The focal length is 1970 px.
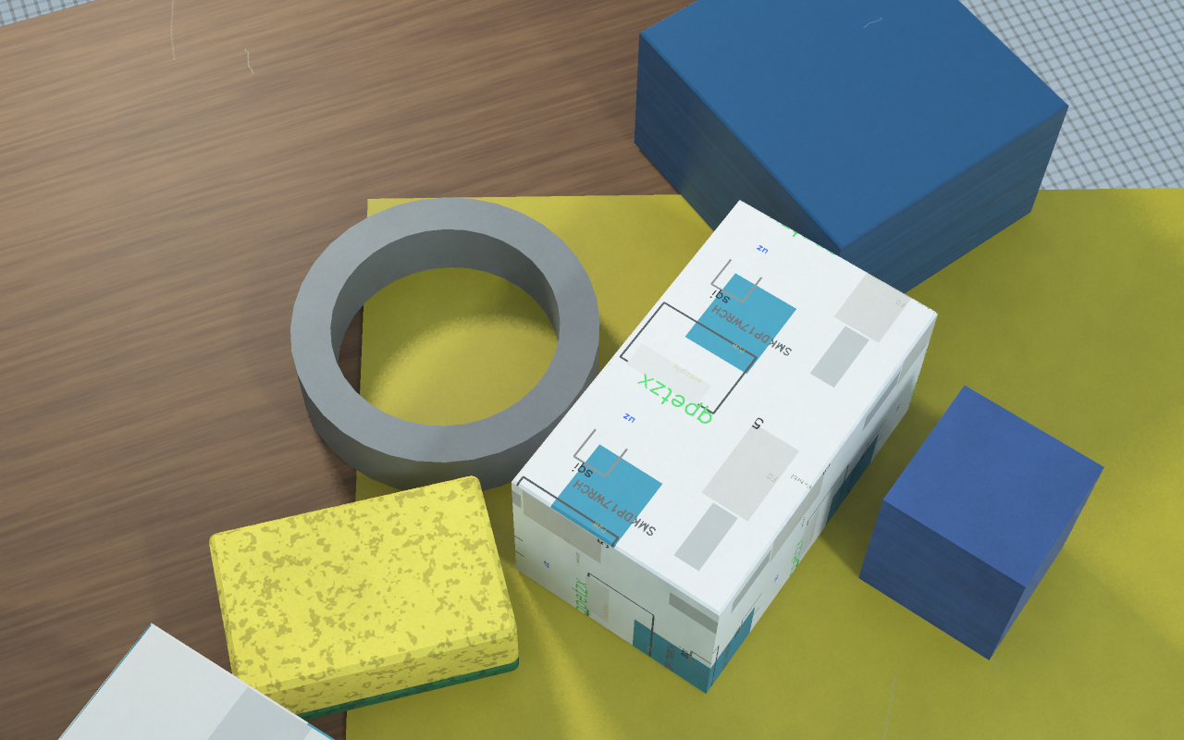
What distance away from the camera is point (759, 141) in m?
0.640

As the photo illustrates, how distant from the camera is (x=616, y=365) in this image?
59.7cm

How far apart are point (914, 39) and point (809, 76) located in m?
0.039

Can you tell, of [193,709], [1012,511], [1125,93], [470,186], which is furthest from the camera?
[1125,93]

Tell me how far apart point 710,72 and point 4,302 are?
0.257 metres

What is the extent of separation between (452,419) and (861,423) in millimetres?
145

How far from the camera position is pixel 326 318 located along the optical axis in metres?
0.652

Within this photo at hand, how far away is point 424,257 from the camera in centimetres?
68.3

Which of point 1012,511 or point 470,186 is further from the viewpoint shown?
point 470,186

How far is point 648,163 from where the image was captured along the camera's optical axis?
71.6 centimetres

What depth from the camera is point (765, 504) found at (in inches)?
22.62

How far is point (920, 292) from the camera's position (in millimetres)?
687

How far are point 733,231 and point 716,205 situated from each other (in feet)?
0.211

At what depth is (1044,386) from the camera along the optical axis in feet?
2.195

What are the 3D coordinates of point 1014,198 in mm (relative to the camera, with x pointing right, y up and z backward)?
(147, 60, -683)

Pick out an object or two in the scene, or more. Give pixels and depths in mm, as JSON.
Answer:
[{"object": "sponge", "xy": [366, 599], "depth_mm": 594}]

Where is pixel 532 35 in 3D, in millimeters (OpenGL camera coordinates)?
(-23, 127, -745)

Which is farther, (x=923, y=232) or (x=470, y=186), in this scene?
(x=470, y=186)
